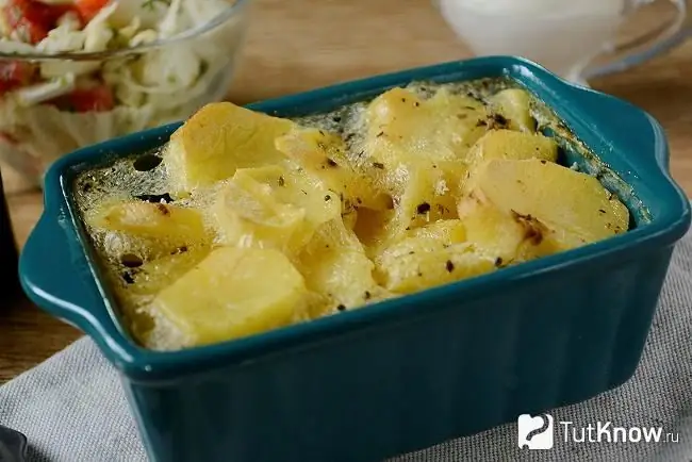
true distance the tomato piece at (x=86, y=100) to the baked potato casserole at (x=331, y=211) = 18.5 centimeters
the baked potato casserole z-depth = 45.8 centimeters
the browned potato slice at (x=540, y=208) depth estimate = 45.7 centimeters
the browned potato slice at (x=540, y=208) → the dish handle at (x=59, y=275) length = 14.7 centimeters
